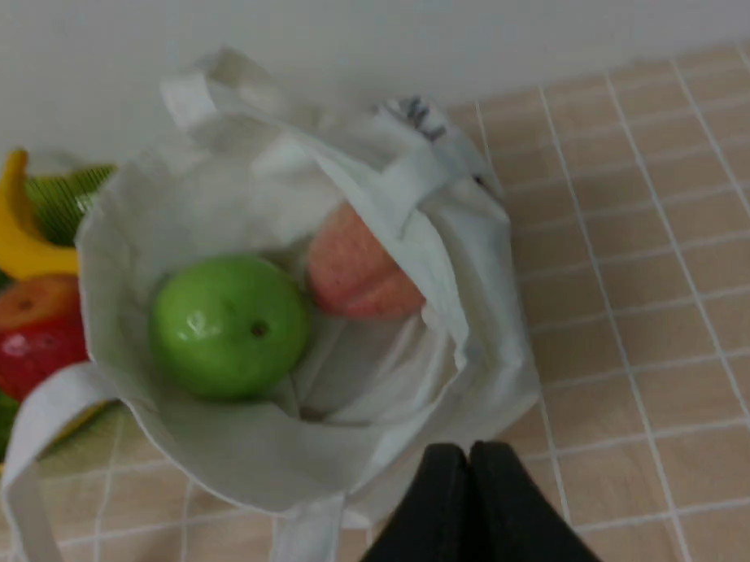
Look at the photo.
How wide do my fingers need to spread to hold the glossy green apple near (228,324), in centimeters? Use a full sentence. The real width of the glossy green apple near (228,324) is roughly 7.9 centimeters.
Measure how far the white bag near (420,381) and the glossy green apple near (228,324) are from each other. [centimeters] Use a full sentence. As the crow flies, the white bag near (420,381) to the glossy green apple near (228,324) is 10.1 centimeters.
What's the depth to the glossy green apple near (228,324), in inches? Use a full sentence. The camera sees the glossy green apple near (228,324) at a depth of 14.2 inches.
